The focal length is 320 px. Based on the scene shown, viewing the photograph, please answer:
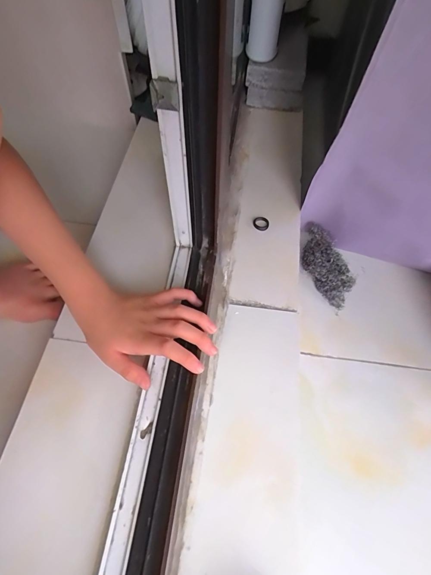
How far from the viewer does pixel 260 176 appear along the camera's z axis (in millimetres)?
508

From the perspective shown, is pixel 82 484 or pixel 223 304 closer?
pixel 82 484

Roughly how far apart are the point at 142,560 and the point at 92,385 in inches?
6.18

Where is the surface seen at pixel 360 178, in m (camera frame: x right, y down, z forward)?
(0.167, -0.126, 0.371)

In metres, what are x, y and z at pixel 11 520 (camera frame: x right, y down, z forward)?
(-0.174, 0.199, 0.275)

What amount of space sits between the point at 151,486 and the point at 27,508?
0.111 m

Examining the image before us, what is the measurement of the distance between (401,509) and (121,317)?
366mm

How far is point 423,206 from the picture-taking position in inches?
14.20

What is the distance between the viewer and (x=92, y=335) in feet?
1.093

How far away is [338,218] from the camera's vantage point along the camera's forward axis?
18.30 inches

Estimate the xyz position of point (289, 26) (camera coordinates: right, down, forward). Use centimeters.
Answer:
(12.2, -43.0, 52.9)

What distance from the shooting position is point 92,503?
0.951 ft

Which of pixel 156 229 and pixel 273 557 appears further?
pixel 156 229

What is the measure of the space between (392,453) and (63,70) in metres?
0.740

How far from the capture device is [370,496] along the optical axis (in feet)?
1.166

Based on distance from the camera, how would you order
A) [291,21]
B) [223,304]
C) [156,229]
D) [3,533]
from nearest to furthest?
[3,533] → [223,304] → [156,229] → [291,21]

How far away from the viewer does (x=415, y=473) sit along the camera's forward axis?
366 mm

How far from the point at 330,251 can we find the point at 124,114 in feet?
1.436

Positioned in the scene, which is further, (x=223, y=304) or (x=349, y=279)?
(x=349, y=279)

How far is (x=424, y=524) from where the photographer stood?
33.9 cm

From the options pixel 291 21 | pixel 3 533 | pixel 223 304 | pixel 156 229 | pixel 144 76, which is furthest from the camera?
pixel 144 76

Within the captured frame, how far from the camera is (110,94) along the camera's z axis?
0.561m

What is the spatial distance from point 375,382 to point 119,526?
33.4 centimetres
